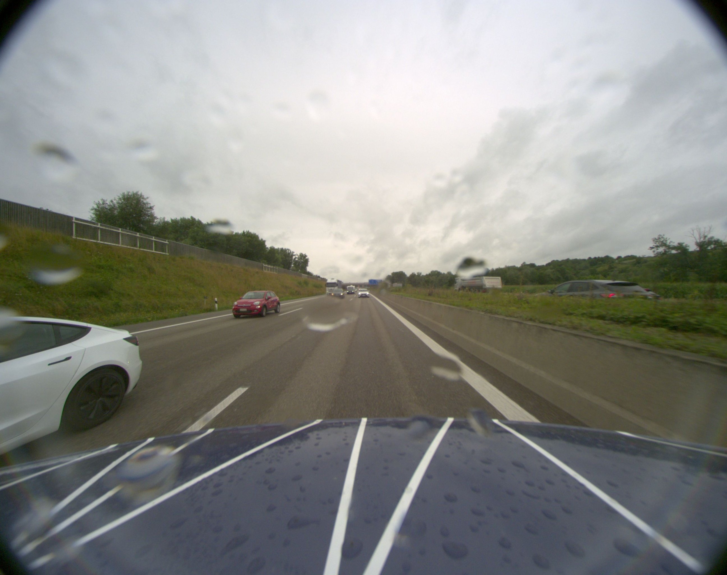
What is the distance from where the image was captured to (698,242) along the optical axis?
2823 inches

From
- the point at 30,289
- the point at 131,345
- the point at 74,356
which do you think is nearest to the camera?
the point at 74,356

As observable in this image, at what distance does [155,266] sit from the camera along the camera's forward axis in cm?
2641

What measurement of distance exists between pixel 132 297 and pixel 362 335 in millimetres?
20720

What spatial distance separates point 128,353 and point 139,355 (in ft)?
0.55

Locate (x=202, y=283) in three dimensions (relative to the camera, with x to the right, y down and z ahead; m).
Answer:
(-19.04, -0.82, 29.88)

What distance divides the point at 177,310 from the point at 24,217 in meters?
12.1

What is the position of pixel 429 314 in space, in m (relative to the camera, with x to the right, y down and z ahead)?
(2.45, 0.93, 9.71)

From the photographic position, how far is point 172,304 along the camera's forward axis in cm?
2162

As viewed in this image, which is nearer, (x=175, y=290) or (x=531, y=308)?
(x=531, y=308)

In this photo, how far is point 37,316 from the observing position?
41.5 feet

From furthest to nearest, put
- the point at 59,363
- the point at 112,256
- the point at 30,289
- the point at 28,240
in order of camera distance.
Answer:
the point at 112,256, the point at 28,240, the point at 30,289, the point at 59,363

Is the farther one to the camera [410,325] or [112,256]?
[112,256]

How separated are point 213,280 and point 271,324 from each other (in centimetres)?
2536

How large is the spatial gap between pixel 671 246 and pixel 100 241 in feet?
434

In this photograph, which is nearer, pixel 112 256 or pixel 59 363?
pixel 59 363

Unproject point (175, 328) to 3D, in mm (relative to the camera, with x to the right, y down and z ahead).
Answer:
(-9175, 1824, 12349)

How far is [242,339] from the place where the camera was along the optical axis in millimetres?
8948

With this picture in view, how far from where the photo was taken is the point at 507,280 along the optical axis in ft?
110

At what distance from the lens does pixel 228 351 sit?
23.7 ft

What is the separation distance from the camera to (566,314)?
5.92 metres

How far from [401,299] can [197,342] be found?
39.9 ft

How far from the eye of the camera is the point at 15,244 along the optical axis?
1650cm
